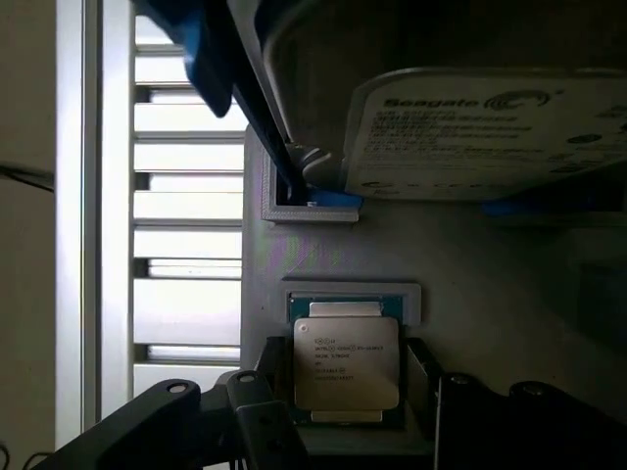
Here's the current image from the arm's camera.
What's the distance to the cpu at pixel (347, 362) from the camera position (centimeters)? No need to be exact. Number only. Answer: 15
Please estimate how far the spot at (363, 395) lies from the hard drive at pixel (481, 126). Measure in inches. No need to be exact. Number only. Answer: 5
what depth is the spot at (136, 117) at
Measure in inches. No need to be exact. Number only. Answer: 7
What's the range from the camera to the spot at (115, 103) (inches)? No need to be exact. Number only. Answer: 7
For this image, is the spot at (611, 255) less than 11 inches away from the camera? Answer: Yes.
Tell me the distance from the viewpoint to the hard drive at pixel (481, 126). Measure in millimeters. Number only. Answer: 62
